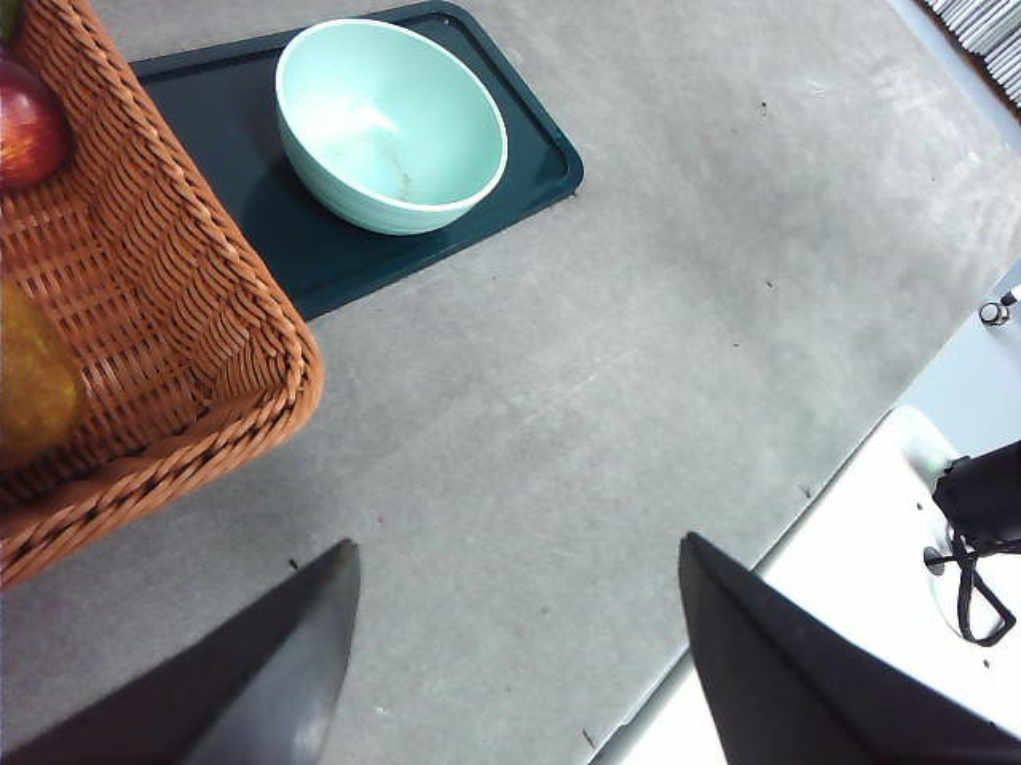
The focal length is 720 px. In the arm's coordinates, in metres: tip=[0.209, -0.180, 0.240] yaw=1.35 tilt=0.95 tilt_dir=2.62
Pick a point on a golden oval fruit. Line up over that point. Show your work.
Golden oval fruit: pixel (29, 391)
Spot straight below the gripper: (324, 711)
Gap right in the picture ≈ -0.110 m
Gap up in the picture ≈ 0.070 m
Picture right, in the arm's axes = (cos(yaw), sin(yaw)) = (cos(1.35), sin(1.35)) = (0.219, 0.976)
Picture up, in the arm's axes = (-sin(yaw), cos(yaw)) = (-0.976, 0.219)
Move = gap right × picture right + gap up × picture up = -0.110 × (0.219, 0.976) + 0.070 × (-0.976, 0.219) = (-0.092, -0.092) m
Goal = tip + move = (0.209, -0.180) + (-0.092, -0.092) = (0.117, -0.272) m
Distance to move = √((-0.092)² + (-0.092)²) = 0.130 m
Already lined up (within 0.02 m)? 0.130 ≥ 0.02, so no
